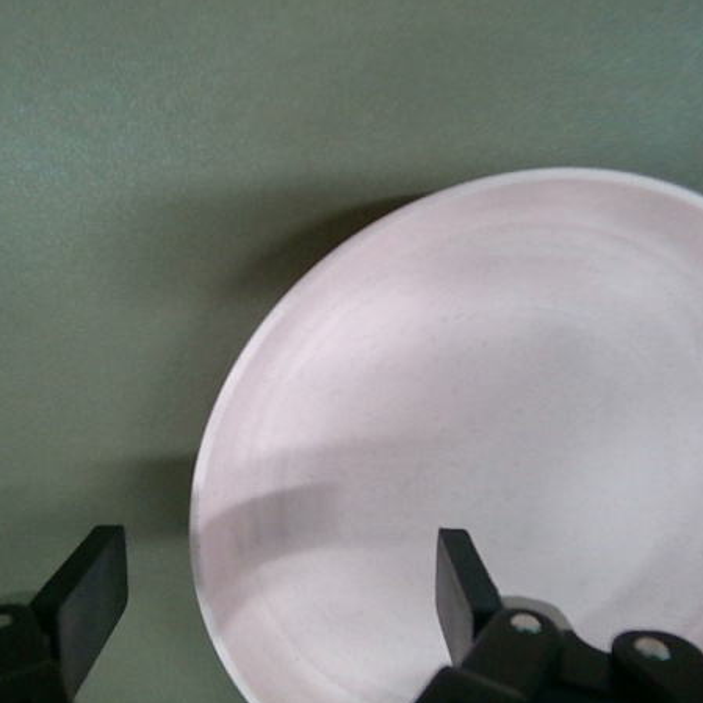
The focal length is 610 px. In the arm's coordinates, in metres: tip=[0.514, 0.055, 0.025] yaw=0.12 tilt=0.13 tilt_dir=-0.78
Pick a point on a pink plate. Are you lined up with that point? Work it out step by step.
Pink plate: at (555, 362)
Spot straight below the gripper: (277, 522)
Error right in the picture ~ 0.088 m
Error up in the picture ~ 0.049 m
Picture right, in the arm's axes = (cos(yaw), sin(yaw)) = (cos(0.12), sin(0.12)) = (0.993, 0.120)
Picture up, in the arm's axes = (-sin(yaw), cos(yaw)) = (-0.120, 0.993)
Move = error right * picture right + error up * picture up = 0.088 * (0.993, 0.120) + 0.049 * (-0.120, 0.993) = (0.082, 0.059) m
Goal = tip + move = (0.514, 0.055) + (0.082, 0.059) = (0.596, 0.114) m
Length of the move = sqrt(0.082**2 + 0.059**2) = 0.101 m
Lined up (within 0.02 m)? 0.101 >= 0.02, so no
